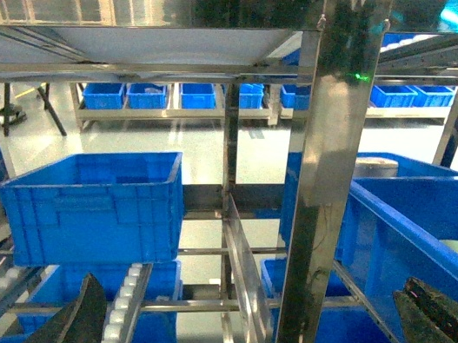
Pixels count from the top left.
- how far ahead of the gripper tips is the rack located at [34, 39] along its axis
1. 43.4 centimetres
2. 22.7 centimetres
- 2.
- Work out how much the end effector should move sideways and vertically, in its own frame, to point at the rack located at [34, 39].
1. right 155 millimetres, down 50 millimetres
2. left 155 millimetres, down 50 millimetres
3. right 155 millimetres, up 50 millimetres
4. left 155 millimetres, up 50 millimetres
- 4.
